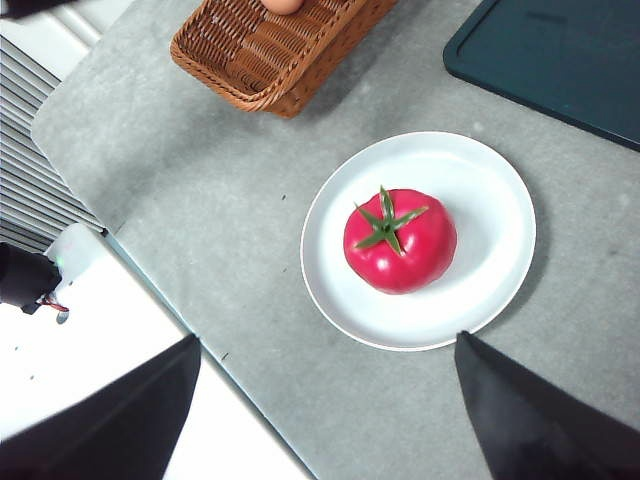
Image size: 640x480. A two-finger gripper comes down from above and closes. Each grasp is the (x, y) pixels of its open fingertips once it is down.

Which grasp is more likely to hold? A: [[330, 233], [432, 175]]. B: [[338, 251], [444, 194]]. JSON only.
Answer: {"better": "B", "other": "slips"}

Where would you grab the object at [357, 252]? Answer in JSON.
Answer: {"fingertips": [[349, 276], [453, 209]]}

